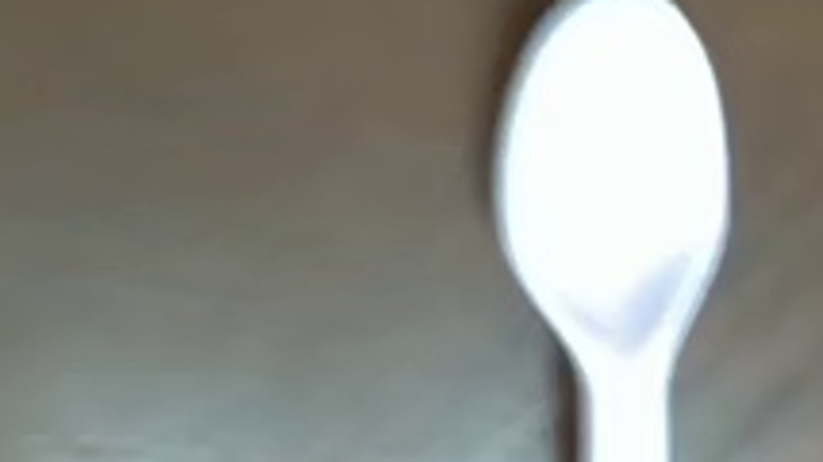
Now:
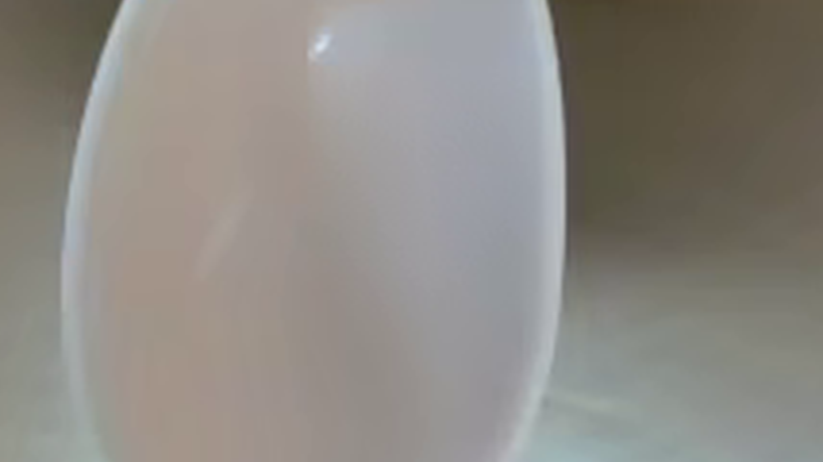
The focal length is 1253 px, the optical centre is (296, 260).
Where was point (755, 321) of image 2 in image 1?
[129, 367]
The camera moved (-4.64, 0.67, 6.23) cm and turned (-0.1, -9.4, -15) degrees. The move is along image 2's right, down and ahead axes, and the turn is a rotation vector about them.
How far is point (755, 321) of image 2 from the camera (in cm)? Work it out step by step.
Match in image 1: (129, 367)
Lens distortion: small
Corrected for the turn = (129, 367) rotated by (0.1, 9.4, 15) degrees = (312, 344)
Parallax in x = 312 − 755 = -443 px
Pixels from centre = 312 − 296 = 16 px
Depth = (focal length × move right − pixels from centre × move ahead) / parallax = (1253 × (-4.64) − 16 × 6.23) / (-443) = (-5813.92 − 99.68) / (-443) = -5913.6 / (-443) = 13.3 cm
